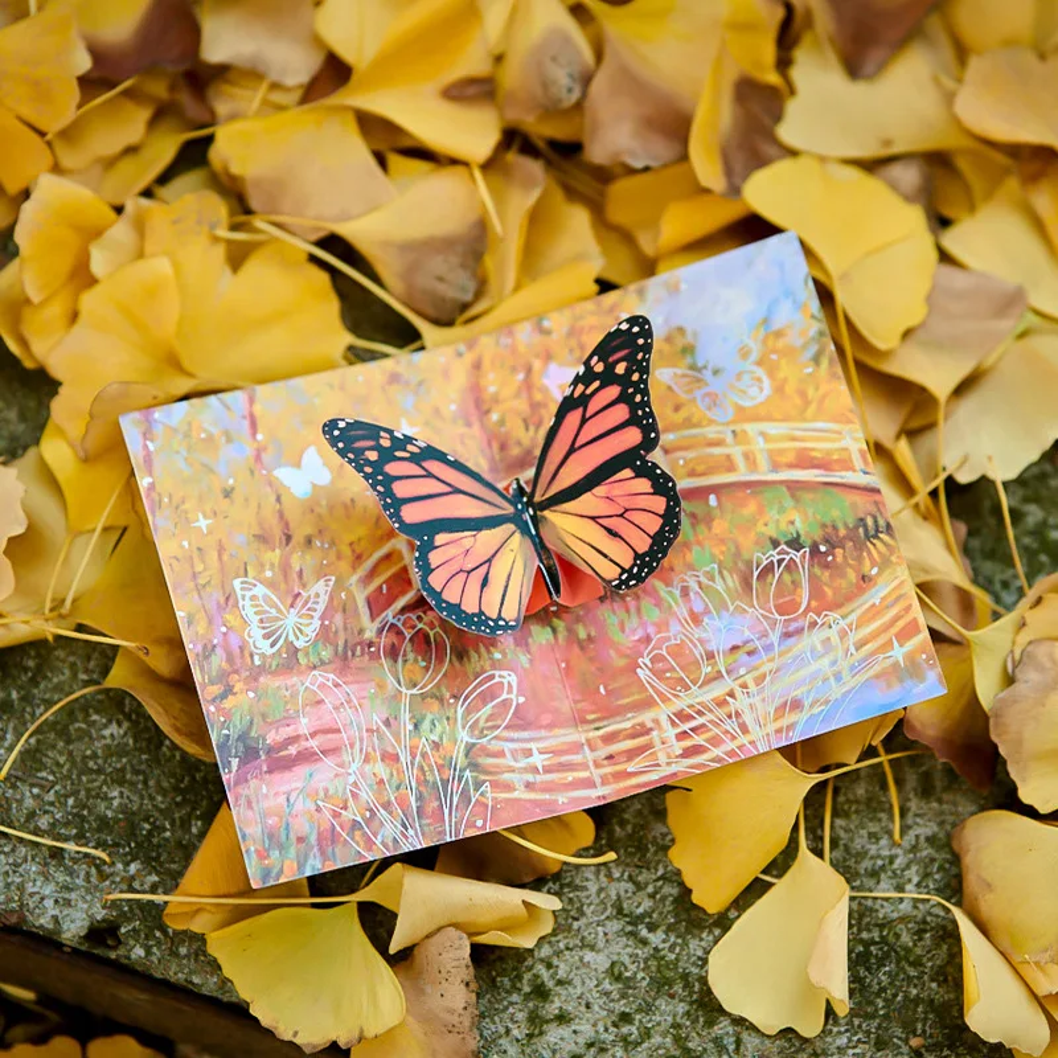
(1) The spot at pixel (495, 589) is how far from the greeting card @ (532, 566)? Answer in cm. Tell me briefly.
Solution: Just about 1.4 centimeters.
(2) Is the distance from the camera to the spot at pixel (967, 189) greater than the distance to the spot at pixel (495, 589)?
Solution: Yes
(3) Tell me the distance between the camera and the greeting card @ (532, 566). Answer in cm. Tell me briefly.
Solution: The camera is 49.1 centimeters from the greeting card @ (532, 566).
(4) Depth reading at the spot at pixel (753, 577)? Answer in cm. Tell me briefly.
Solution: Close to 51.9 centimeters.
